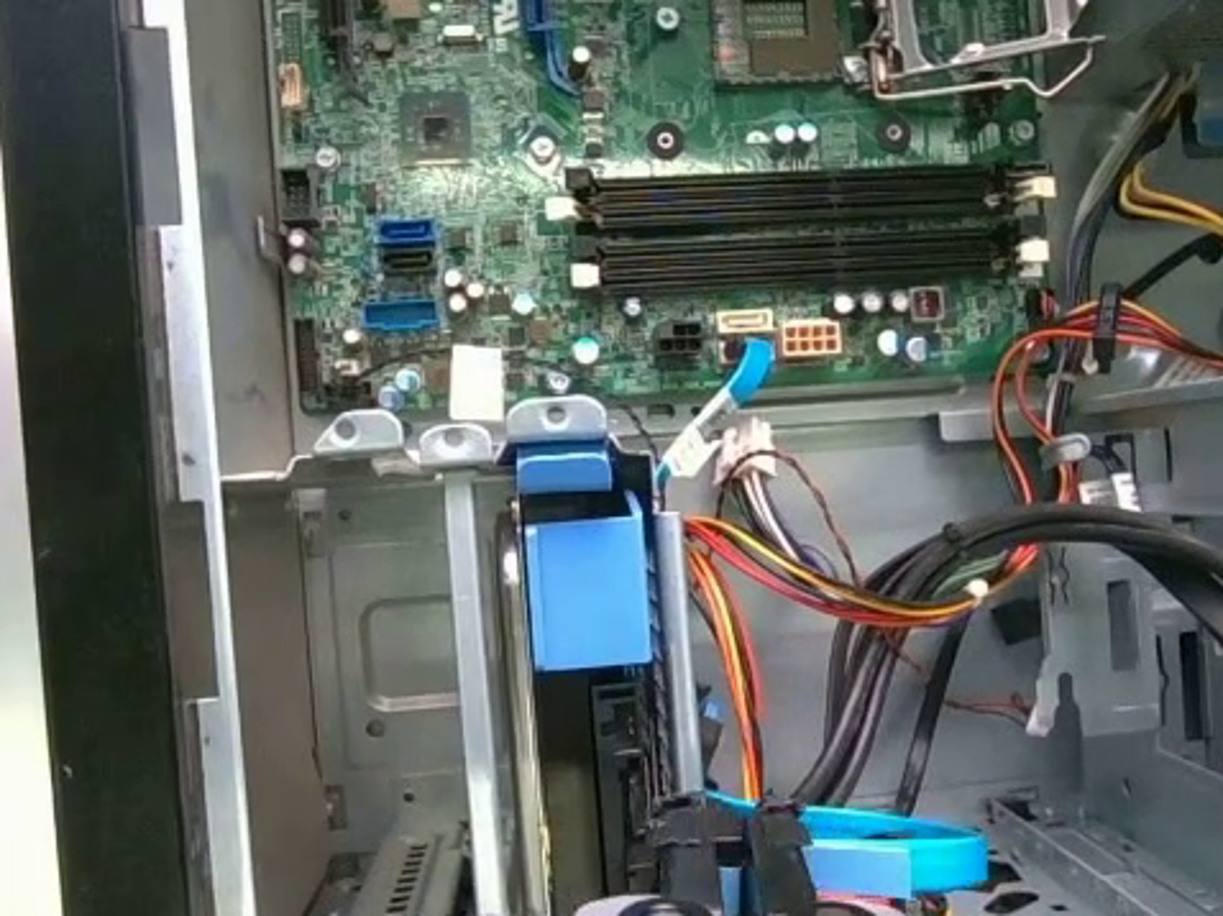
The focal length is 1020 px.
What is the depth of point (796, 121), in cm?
32.7
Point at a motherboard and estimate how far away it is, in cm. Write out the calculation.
Position in the image: (594, 144)
Edge pixels: (281, 137), (1037, 105)
Span in pixels = sqrt((1037 - 281)^2 + (137 - 105)^2) = 757 px
Real span: about 24.5 cm
Depth = focal length * real span / span in pixels = 1020 * 24.5 / 757 = 33.0 cm
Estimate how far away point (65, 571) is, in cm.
15.5
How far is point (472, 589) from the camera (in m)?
0.18
